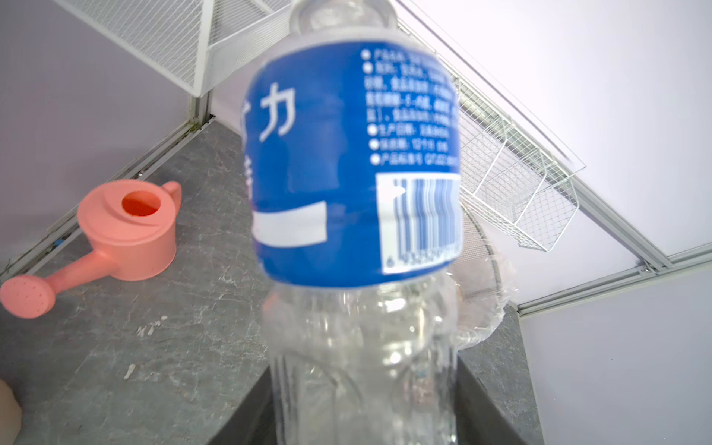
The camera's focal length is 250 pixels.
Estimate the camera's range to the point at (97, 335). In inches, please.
13.6
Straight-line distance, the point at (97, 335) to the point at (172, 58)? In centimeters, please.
35.3
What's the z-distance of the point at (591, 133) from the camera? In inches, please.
18.9
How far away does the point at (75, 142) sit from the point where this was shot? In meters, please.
0.369
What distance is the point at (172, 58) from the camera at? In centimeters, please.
25.2
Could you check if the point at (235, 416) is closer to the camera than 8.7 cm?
Yes
